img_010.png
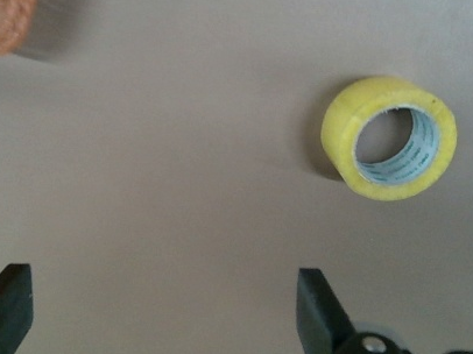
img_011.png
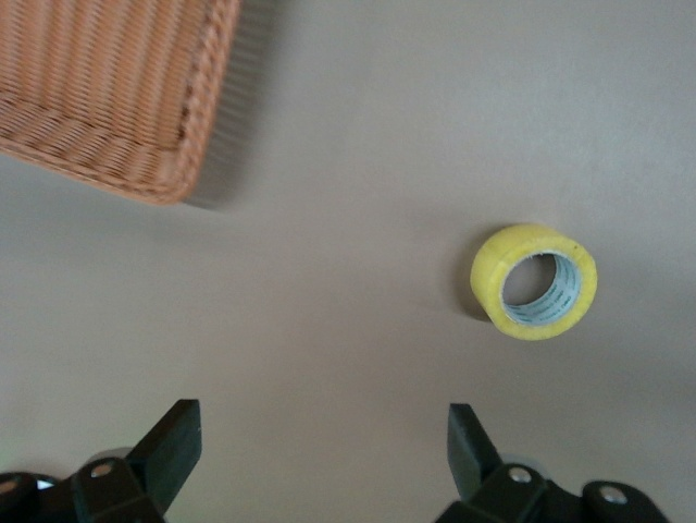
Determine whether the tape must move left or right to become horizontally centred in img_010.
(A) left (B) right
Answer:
(A) left
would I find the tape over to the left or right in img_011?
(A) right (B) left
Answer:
(A) right
